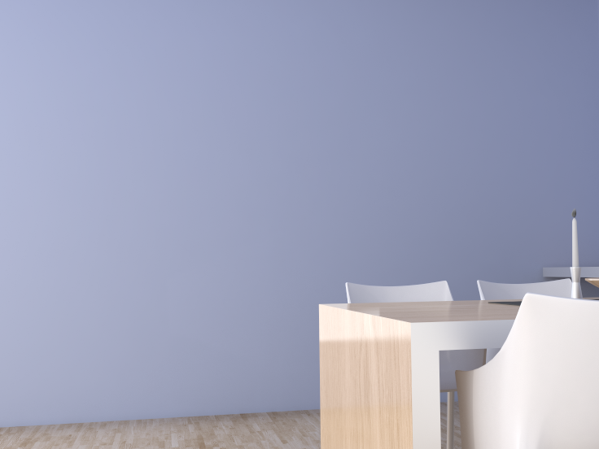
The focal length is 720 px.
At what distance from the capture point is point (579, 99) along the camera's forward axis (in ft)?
15.8

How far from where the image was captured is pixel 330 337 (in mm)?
2473

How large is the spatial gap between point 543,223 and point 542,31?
128 centimetres

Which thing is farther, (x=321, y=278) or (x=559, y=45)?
(x=559, y=45)

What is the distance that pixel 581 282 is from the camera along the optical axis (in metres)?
4.73

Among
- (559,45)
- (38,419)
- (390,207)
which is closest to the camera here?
(38,419)

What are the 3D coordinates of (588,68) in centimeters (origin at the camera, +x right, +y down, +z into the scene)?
(195, -105, 484)

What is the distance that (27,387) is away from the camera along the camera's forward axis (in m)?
4.05

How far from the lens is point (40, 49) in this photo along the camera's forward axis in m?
4.18

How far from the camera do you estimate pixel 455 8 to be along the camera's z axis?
15.4ft

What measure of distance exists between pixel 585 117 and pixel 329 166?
181 centimetres

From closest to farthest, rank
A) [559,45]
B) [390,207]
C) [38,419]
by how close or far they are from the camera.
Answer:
[38,419], [390,207], [559,45]

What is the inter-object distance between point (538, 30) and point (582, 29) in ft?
1.07

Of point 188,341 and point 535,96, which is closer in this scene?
point 188,341

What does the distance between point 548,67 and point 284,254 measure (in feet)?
7.12

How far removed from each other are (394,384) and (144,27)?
317 cm

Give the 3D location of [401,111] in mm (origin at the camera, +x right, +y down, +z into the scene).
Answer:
(647, -718, 4567)

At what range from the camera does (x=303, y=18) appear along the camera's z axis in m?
4.48

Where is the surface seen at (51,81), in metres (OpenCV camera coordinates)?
(-1.41, -0.81, 4.18)

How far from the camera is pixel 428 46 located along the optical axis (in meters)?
4.63

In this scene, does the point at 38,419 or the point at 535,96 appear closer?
the point at 38,419

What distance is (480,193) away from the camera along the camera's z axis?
4.63 m

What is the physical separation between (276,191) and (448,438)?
1939 mm
